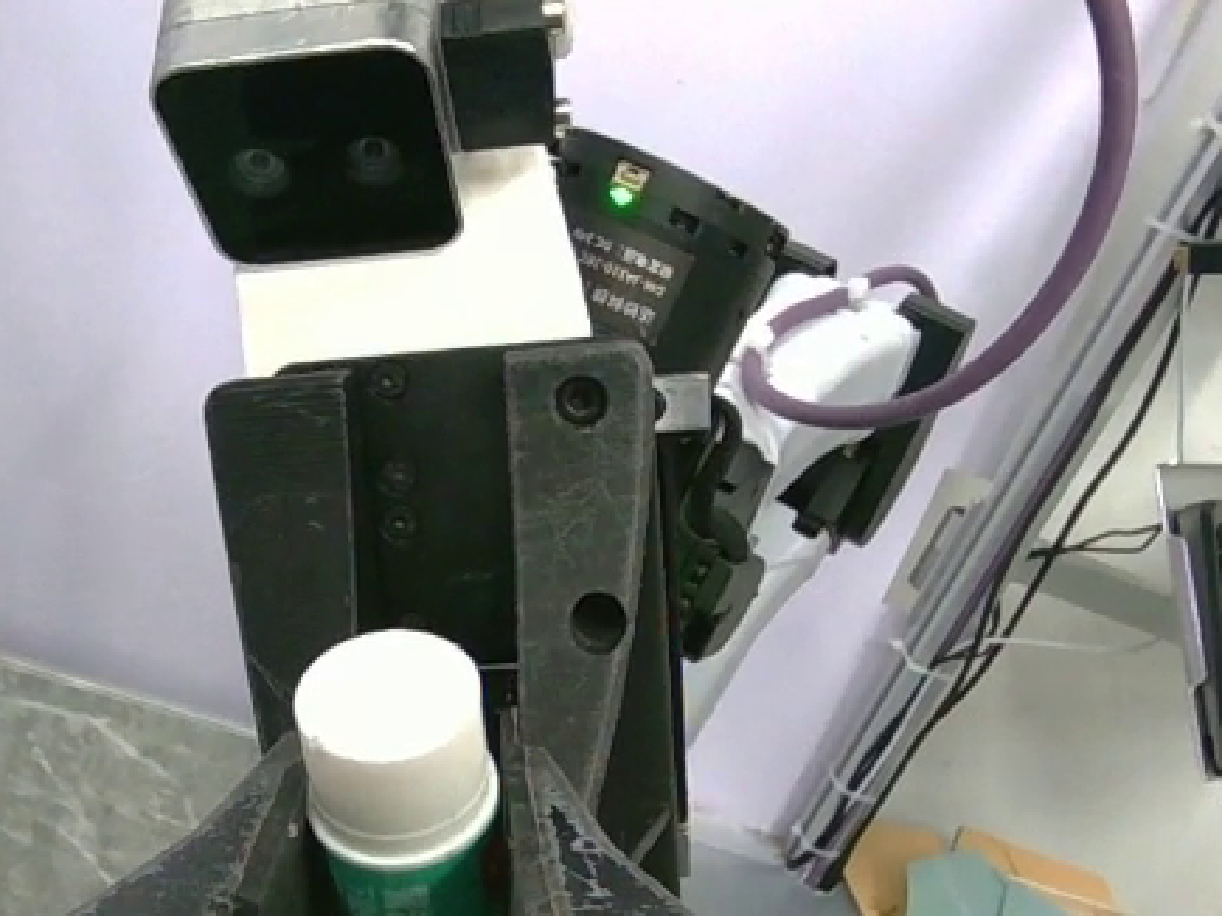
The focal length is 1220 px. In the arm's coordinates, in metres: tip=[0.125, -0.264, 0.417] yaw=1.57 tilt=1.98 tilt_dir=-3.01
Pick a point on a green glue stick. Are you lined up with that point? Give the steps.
Green glue stick: pixel (391, 698)
Where the gripper would land, going straight down: below the picture
Offset right in the picture ≈ -0.008 m
Offset up in the picture ≈ -0.027 m (measured parallel to the ground, though from here the point appears above the landing spot)
Picture right, in the arm's axes = (cos(yaw), sin(yaw)) = (cos(1.57), sin(1.57)) = (0.001, 1.000)
Picture up, in the arm's axes = (-sin(yaw), cos(yaw)) = (-1.000, 0.001)
Move = offset right × picture right + offset up × picture up = -0.008 × (0.001, 1.000) + (-0.027) × (-1.000, 0.001) = (0.027, -0.008) m
Goal = tip + move = (0.125, -0.264) + (0.027, -0.008) = (0.152, -0.272) m
Length of the move = √(0.027² + (-0.008)²) = 0.028 m
Lined up (within 0.02 m)? 0.028 ≥ 0.02, so no
